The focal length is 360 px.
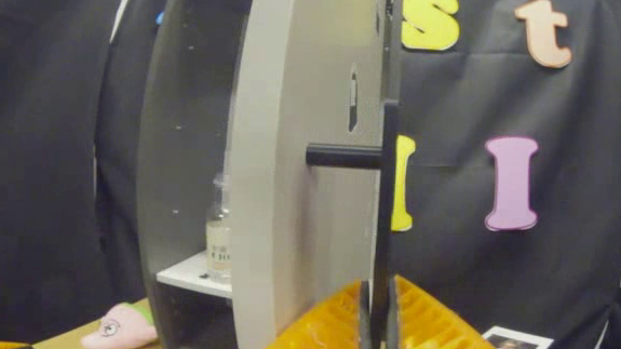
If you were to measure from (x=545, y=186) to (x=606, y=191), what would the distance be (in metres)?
0.21

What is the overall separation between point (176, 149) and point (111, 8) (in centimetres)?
84.7

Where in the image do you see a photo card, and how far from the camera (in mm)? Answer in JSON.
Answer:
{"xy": [511, 345], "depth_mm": 610}

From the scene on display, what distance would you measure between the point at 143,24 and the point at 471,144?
1.13m

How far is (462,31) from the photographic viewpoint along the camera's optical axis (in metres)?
0.89

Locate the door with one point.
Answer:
(305, 130)

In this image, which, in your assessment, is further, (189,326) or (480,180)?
(480,180)

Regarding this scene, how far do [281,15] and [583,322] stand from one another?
121.0 cm

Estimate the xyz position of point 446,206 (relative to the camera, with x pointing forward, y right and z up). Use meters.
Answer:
(0.878, 0.363, -0.104)

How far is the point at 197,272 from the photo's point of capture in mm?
559

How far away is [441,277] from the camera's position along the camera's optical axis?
87.2 cm

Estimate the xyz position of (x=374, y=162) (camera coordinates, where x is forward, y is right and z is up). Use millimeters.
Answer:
(125, 23, 5)

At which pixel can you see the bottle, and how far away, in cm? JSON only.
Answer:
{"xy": [215, 244], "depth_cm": 52.1}

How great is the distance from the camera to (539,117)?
80.1 cm

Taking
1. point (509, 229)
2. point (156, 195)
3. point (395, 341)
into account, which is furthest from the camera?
point (509, 229)

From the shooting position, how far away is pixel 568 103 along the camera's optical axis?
0.76 meters

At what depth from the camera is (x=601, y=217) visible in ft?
2.40

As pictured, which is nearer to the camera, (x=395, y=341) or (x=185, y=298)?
(x=395, y=341)

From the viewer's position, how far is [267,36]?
0.11 m

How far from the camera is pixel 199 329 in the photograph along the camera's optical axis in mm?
649
